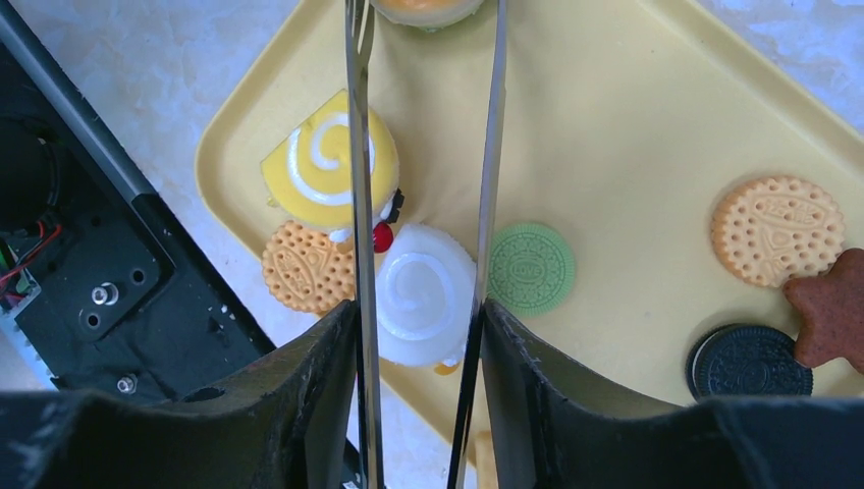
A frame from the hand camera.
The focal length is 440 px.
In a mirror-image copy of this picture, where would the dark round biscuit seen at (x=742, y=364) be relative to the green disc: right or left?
left

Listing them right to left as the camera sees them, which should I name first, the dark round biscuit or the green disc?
the dark round biscuit

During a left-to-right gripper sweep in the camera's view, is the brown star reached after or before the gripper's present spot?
after

